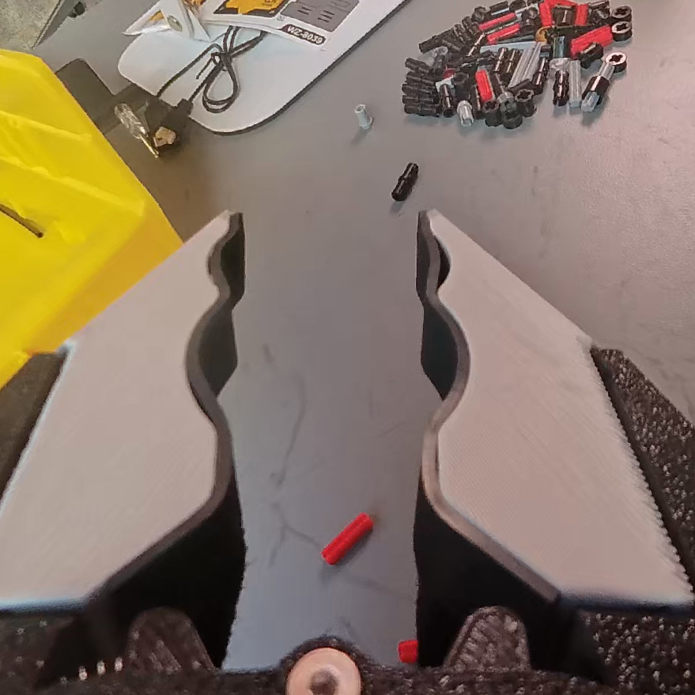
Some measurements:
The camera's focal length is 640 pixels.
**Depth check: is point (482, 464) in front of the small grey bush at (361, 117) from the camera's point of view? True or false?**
true

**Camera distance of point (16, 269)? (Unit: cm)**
30.2 centimeters

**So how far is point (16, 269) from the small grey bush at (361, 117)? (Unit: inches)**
7.1 inches

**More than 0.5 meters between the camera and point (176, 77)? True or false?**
false

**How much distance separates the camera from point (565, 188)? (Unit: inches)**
8.4 inches

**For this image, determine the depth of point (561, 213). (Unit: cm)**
21.0 centimeters

